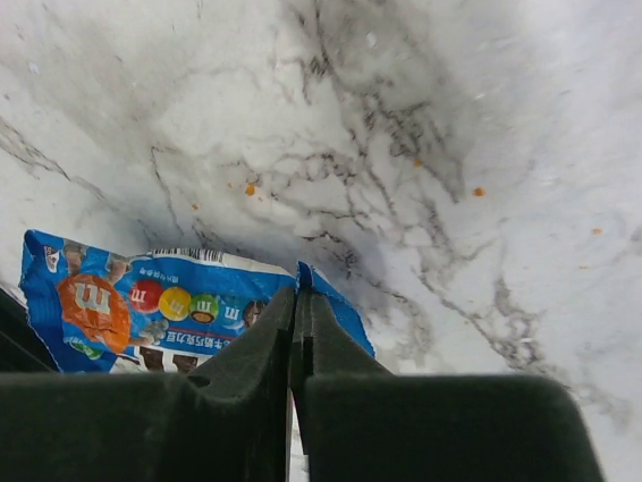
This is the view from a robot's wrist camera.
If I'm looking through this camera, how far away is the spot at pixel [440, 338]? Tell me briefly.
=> 0.199 m from the camera.
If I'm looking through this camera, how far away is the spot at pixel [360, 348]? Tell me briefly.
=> 0.091 m from the camera.
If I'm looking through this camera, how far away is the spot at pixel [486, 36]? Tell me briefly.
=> 0.126 m from the camera.
